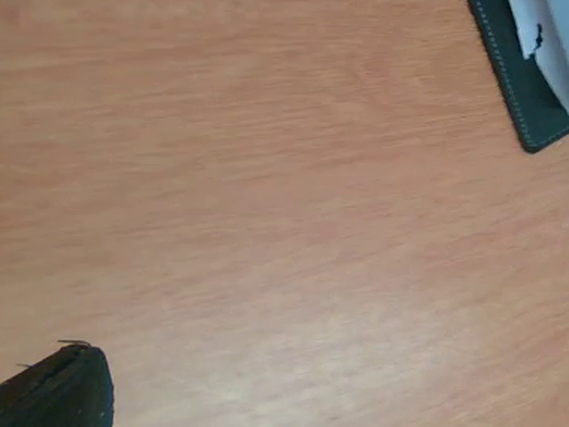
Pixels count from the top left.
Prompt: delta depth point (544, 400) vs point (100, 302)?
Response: 8.9 centimetres.

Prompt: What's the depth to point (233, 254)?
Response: 23.3 centimetres.

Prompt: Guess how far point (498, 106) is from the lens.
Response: 26.5 centimetres.

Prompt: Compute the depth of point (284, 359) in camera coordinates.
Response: 24.8 centimetres.

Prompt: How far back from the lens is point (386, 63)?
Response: 24.1 centimetres.

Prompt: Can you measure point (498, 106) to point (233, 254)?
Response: 14.1 centimetres.

